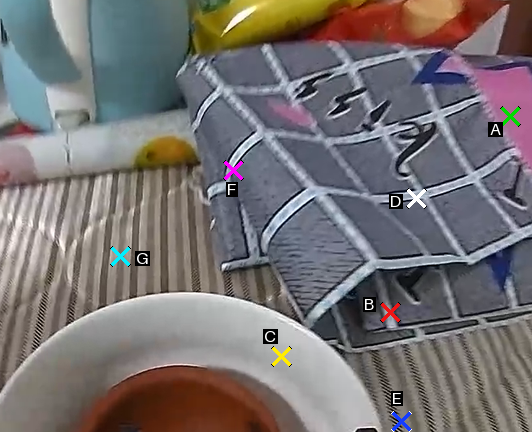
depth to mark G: 26 cm
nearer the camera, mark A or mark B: mark B
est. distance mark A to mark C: 22 cm
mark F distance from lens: 23 cm
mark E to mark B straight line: 5 cm
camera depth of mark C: 16 cm
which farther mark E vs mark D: mark D
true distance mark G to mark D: 16 cm
